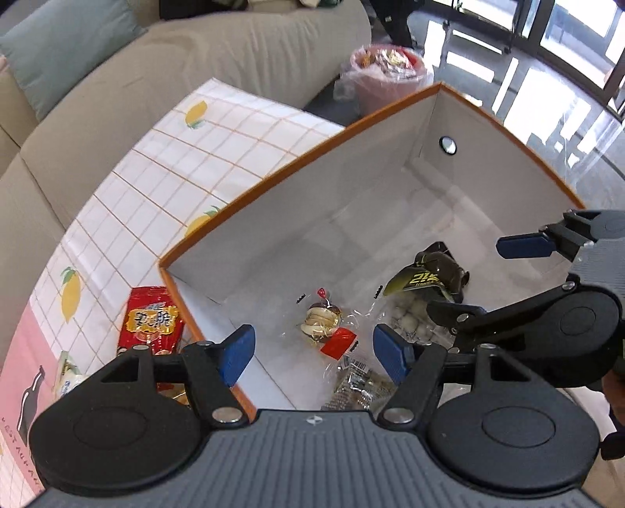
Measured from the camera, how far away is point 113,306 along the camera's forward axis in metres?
0.28

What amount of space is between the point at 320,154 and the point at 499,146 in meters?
0.17

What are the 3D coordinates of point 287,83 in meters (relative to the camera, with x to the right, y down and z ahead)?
(-0.064, -0.436, 0.618)

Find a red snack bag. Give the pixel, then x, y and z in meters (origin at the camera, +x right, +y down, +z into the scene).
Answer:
(152, 321), at (-0.159, 0.060, 0.251)

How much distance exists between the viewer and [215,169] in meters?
0.34

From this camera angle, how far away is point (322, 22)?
590 mm

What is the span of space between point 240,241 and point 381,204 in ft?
0.53

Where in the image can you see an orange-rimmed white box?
(274, 172)

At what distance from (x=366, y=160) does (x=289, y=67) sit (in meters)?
0.52

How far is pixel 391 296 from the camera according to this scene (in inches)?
10.31

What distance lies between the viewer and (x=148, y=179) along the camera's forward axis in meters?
0.35

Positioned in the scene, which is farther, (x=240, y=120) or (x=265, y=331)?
(x=240, y=120)

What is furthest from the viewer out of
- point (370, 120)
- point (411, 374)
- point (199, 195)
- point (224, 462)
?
point (199, 195)

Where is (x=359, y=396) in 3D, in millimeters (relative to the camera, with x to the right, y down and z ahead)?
(37, 107, 209)

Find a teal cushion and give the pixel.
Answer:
[63,47]

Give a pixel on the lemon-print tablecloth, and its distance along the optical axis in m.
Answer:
(164, 156), 0.364 m

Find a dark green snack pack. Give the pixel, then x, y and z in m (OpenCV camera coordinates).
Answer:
(430, 274), at (0.099, 0.011, 0.232)

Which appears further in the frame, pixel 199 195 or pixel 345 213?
pixel 199 195

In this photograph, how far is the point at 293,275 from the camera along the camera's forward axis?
27.8 centimetres

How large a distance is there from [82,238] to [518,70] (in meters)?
2.24

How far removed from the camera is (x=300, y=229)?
0.879 ft

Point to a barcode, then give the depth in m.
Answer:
(358, 365), 0.228 m

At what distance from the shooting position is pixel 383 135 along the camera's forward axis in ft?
0.76
